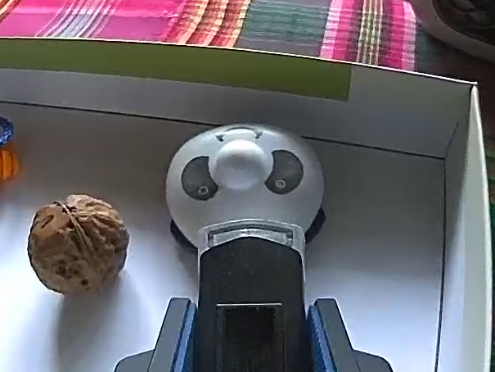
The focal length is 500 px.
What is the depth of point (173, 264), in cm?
14.6
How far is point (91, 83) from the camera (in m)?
0.173
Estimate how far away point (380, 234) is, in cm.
14.8
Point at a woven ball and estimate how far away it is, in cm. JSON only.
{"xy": [79, 234], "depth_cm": 12.2}
